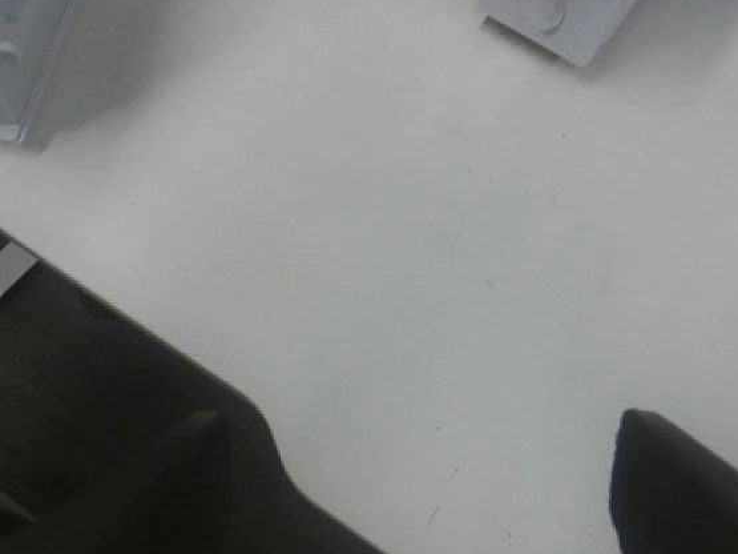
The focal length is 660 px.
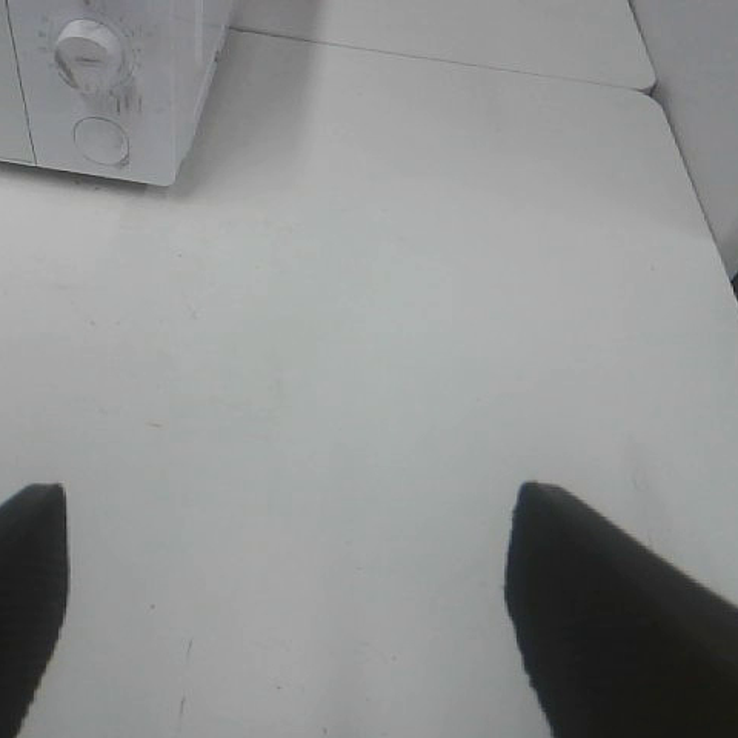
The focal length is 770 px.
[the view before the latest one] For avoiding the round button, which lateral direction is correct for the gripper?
left

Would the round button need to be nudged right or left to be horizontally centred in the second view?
right

